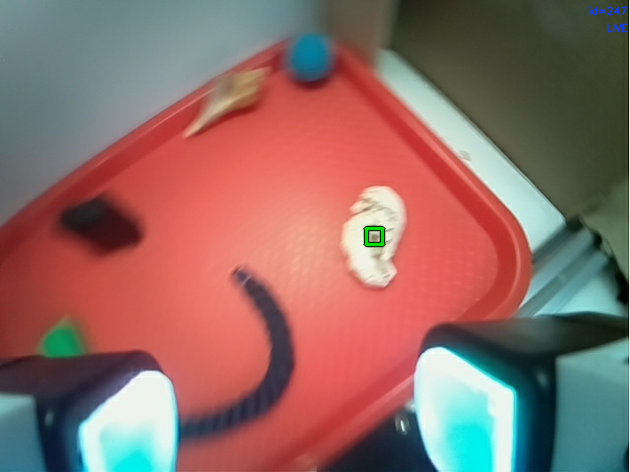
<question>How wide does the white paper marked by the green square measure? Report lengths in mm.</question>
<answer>43 mm.</answer>
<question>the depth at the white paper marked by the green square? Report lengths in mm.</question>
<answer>239 mm.</answer>
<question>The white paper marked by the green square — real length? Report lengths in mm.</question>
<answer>78 mm.</answer>
